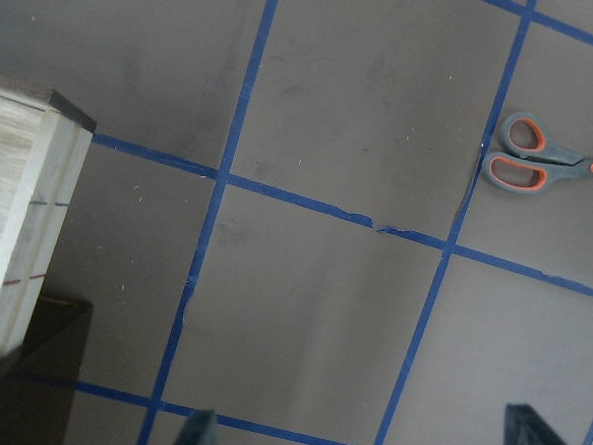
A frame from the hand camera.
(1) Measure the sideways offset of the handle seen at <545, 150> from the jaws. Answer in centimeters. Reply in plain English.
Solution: Measured sideways from the fingers, the position of the handle seen at <545, 150> is 21.3 cm to the right.
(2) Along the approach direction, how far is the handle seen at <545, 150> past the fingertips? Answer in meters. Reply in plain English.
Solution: Depth-wise, along the approach, the handle seen at <545, 150> lies in front of the fingers by 0.337 m.
